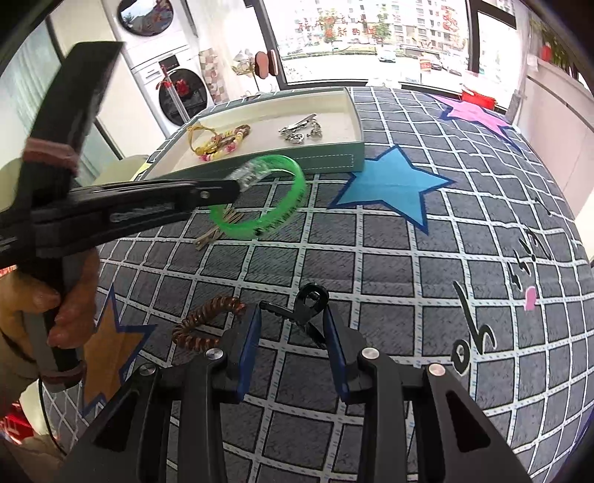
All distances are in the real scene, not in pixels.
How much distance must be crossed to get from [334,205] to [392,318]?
4.32 inches

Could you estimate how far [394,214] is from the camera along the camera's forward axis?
17.7cm

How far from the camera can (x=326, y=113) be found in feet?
1.016

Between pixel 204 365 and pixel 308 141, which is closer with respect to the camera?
pixel 204 365

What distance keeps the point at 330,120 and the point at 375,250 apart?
0.772 feet

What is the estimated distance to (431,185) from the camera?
18.7 centimetres

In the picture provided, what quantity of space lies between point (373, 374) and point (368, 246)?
0.115m

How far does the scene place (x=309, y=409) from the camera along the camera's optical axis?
4.41 inches

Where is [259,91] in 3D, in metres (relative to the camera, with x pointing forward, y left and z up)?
(1.463, 0.247, 1.276)

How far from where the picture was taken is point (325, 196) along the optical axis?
205 mm

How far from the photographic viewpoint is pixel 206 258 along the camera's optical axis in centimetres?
19.3

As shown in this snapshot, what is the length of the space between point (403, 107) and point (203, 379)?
430 millimetres

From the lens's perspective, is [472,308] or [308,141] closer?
[472,308]

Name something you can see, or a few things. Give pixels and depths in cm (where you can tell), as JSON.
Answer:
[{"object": "brown spiral hair tie", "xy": [206, 317]}, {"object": "tray", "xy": [331, 158], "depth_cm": 20.7}, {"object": "bangle", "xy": [293, 201]}]

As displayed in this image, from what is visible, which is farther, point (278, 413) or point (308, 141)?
point (308, 141)

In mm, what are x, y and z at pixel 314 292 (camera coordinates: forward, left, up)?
(118, -13, -20)

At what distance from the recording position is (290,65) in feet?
5.092

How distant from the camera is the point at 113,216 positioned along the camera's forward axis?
0.071 metres
